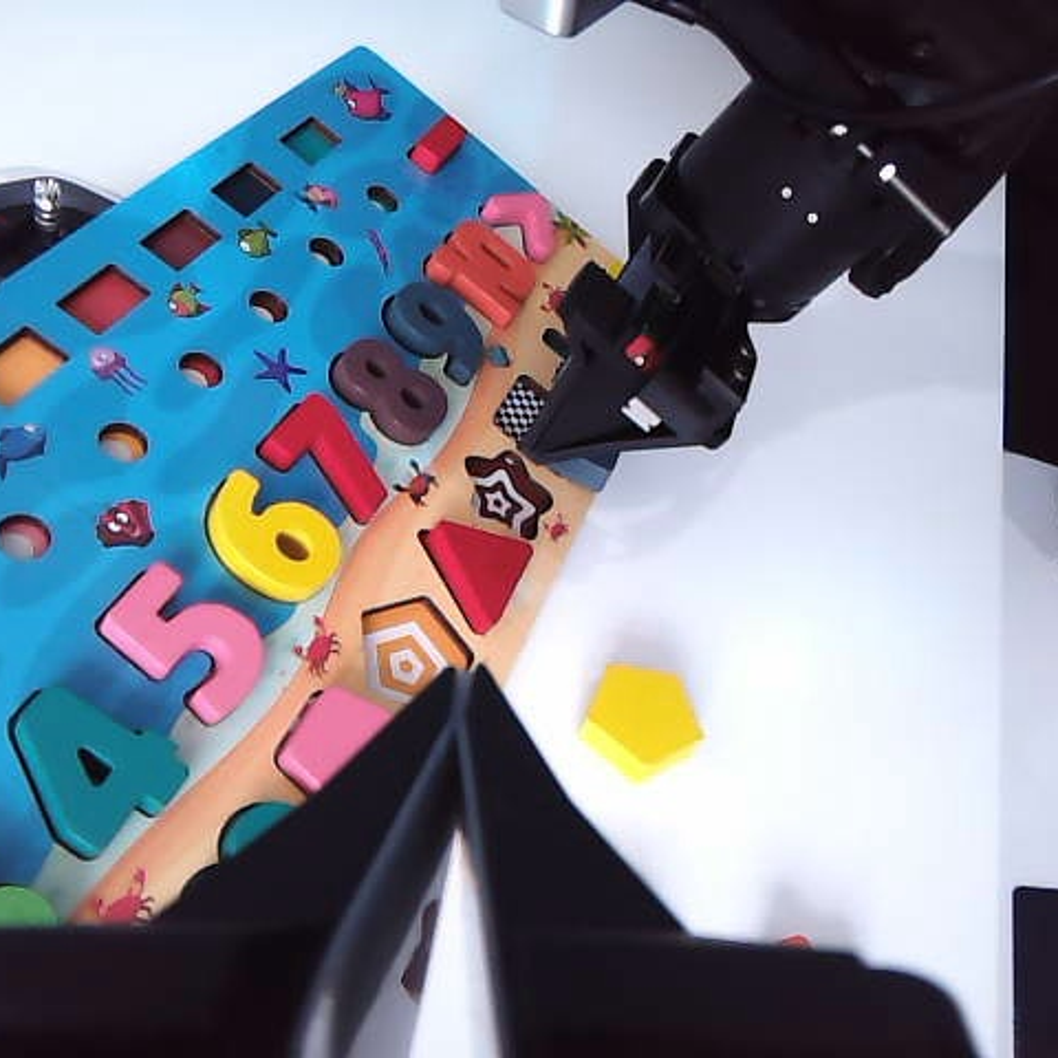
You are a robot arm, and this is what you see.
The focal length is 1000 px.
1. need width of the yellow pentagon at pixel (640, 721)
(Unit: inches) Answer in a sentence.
The physical width of the yellow pentagon at pixel (640, 721) comes out to 1.3 in.
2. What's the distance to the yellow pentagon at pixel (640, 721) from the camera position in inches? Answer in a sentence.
The z-distance from the camera to the yellow pentagon at pixel (640, 721) is 12.0 in.
